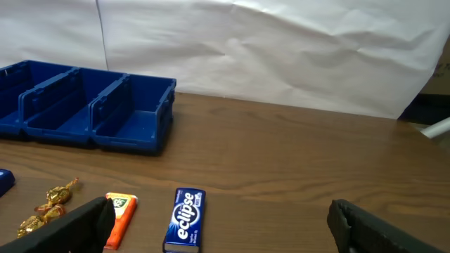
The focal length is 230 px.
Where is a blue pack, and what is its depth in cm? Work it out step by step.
Pixel: (183, 235)
Edge pixels: (170, 219), (201, 222)
Size in the image = sqrt((201 - 170)**2 + (222 - 219)**2) = 31 px
Actual size ~ 3.4 cm
Depth = focal length * actual size / size in the image = 230 * 3.4 / 31 = 25.2 cm
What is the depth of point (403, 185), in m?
0.398
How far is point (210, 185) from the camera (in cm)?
34.0
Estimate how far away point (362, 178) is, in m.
0.402
